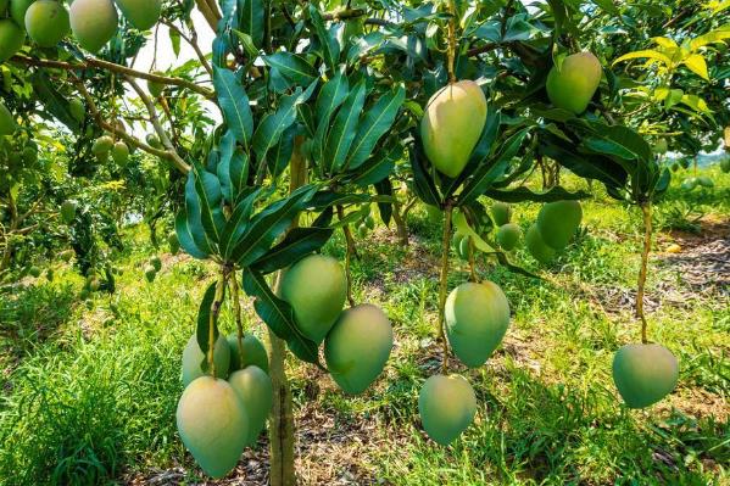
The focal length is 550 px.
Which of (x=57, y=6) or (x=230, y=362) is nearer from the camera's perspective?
(x=230, y=362)

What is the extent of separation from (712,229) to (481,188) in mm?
4025

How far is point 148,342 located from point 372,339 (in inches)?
95.2

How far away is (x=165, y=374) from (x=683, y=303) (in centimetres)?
266

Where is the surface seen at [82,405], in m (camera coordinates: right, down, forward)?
(-1.11, 0.64, 2.17)

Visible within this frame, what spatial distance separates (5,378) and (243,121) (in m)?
2.64

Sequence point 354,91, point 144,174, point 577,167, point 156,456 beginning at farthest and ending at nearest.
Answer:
point 144,174
point 156,456
point 577,167
point 354,91

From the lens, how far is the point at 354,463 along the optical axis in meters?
2.01

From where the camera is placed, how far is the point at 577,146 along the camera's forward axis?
0.80m

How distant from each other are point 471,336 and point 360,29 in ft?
2.51

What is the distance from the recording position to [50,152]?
2.94 meters

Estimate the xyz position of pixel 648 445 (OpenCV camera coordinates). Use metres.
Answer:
(0.98, 0.70, 1.91)

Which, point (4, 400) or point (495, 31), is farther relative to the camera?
point (4, 400)

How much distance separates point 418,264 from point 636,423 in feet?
6.25

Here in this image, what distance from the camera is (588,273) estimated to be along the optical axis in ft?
10.9

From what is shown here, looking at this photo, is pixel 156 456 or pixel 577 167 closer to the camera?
pixel 577 167

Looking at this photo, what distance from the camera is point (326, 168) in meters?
0.71

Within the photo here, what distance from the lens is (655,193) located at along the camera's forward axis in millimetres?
770

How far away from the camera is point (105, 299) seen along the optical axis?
375cm

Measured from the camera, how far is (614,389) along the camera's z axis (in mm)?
2277

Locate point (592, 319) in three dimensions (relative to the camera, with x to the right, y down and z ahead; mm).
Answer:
(1166, 393, 2830)

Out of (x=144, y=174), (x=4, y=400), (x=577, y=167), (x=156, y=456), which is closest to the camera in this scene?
(x=577, y=167)

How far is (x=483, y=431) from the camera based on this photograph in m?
2.01
